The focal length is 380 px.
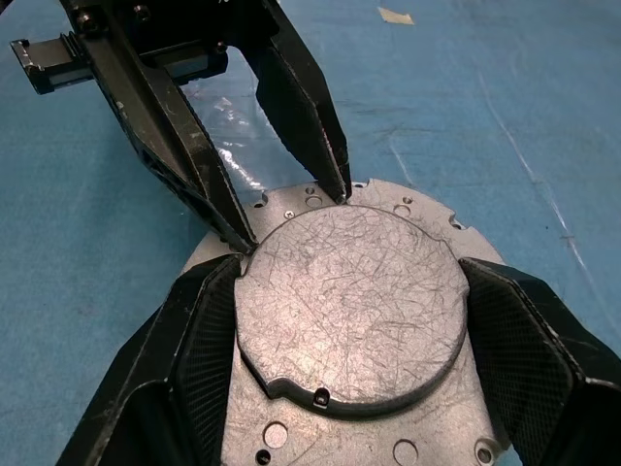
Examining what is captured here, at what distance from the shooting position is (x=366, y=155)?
200 mm

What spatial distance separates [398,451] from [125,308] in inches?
3.98

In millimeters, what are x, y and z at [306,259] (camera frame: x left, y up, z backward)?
(0, -6, -95)

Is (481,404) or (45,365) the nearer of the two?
(481,404)

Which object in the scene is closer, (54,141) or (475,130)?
(54,141)

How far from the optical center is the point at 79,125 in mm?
189

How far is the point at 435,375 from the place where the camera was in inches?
3.08

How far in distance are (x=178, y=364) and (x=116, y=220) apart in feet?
0.369

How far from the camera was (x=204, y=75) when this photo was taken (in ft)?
0.454

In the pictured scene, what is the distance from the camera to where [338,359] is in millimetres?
79

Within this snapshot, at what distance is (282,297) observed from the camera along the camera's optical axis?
0.089m

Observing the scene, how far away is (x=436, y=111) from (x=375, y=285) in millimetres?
178

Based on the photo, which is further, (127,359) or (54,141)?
(54,141)

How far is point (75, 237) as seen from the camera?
0.149 meters

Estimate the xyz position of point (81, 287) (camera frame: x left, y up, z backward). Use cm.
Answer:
(8.0, -1.8, -13.6)

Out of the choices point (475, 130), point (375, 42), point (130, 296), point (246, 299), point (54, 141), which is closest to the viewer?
point (246, 299)

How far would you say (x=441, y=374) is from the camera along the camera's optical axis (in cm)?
7.9

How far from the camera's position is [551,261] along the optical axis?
16.5 cm

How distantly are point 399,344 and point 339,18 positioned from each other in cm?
29.0

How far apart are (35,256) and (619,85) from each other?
1.230 ft

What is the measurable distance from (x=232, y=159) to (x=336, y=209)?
0.097 m

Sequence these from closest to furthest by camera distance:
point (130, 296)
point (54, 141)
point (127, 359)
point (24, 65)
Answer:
point (127, 359) → point (24, 65) → point (130, 296) → point (54, 141)

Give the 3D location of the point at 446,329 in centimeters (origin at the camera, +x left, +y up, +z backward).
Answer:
(-3.1, -2.0, -8.4)
